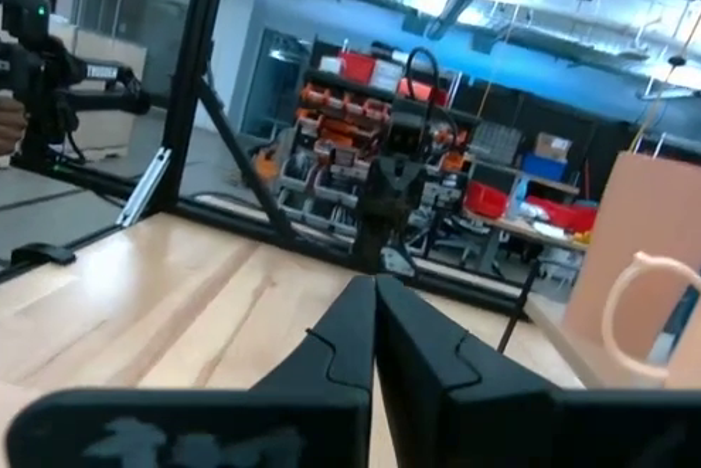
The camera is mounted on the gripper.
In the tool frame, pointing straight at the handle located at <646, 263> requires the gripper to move down.
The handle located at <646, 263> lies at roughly 220 millimeters from the camera.
